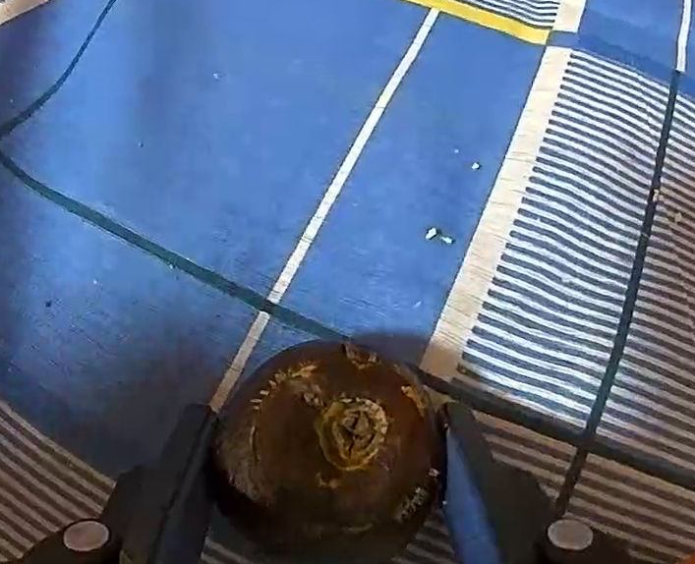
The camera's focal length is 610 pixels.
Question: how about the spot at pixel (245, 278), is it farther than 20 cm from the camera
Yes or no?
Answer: no

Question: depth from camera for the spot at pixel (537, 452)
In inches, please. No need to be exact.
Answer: 5 in

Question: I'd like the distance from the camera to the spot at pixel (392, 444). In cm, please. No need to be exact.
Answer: 10 cm

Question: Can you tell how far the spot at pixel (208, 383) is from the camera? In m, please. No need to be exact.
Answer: 0.13 m

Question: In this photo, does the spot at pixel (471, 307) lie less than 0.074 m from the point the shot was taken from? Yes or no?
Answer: no

